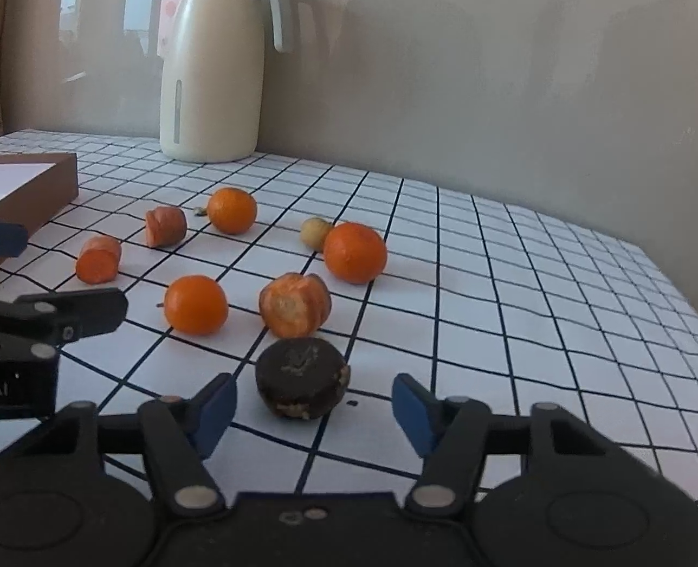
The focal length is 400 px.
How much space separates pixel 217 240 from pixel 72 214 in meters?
0.152

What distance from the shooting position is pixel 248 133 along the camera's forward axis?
480 mm

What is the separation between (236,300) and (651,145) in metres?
0.583

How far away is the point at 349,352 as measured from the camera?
0.704ft

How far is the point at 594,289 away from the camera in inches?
13.37

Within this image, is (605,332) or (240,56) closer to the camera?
(605,332)

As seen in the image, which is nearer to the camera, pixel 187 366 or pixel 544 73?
pixel 187 366

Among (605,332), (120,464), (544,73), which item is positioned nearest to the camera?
(120,464)

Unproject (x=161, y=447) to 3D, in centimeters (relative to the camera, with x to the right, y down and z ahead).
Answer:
(-3.6, 3.2, 6.7)

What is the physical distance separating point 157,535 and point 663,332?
401mm

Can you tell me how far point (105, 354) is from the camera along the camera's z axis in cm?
17.7

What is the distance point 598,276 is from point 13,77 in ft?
3.574

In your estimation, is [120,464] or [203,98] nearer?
[120,464]

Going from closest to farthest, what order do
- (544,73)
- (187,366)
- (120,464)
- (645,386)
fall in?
(120,464)
(187,366)
(645,386)
(544,73)

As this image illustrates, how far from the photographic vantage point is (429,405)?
0.330ft

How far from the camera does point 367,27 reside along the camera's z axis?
45.6 centimetres

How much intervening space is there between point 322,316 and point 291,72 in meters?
0.431

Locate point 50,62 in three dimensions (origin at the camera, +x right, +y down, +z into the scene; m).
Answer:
(-0.569, -0.439, 0.536)

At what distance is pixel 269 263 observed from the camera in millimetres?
282

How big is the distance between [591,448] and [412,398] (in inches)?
2.11

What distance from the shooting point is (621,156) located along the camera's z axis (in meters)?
0.456

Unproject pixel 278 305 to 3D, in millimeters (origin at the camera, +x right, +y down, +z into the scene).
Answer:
(-36, 11, 205)

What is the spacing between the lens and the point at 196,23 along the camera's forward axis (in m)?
0.381
